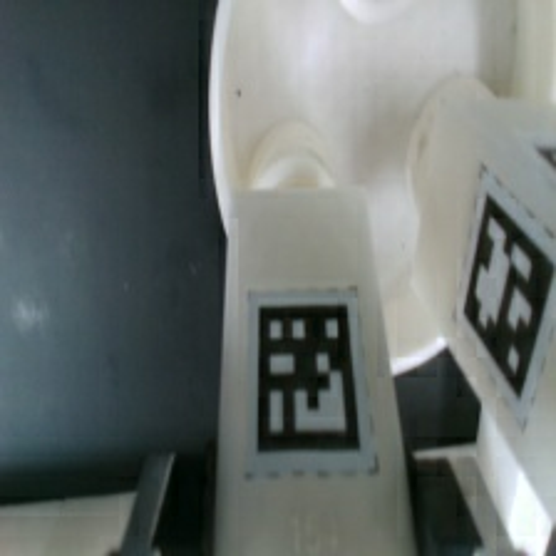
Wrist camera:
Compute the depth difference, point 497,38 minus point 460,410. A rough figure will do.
Approximately -6 cm

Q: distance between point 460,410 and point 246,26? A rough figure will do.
Approximately 14 cm

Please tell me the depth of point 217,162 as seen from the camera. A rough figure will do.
Approximately 11 cm

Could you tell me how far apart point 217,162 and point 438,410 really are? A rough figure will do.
Approximately 13 cm

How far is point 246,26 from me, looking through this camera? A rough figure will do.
Approximately 12 cm

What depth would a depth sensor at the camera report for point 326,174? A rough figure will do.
Approximately 14 cm

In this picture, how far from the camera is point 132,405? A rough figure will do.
Approximately 18 cm

